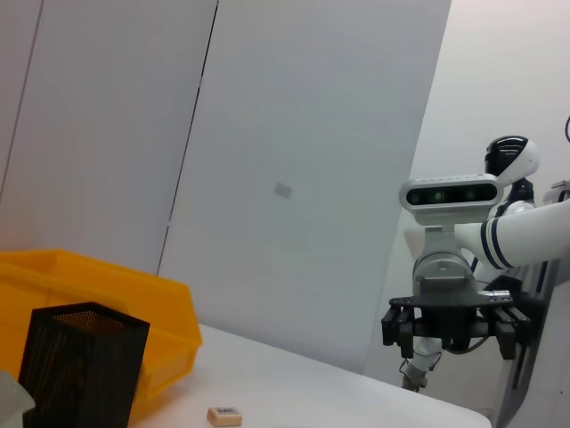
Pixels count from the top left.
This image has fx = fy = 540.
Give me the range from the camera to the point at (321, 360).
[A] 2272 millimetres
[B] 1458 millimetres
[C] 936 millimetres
[C] 936 millimetres
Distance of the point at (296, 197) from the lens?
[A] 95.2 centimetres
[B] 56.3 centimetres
[A] 95.2 centimetres
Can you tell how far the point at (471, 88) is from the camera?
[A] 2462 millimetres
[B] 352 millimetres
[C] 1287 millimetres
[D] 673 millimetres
[A] 2462 millimetres
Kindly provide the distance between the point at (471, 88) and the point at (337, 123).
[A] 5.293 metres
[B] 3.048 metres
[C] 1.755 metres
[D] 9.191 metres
[C] 1.755 metres
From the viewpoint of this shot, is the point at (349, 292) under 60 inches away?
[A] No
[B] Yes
[B] Yes
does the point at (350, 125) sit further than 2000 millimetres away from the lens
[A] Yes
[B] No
[B] No
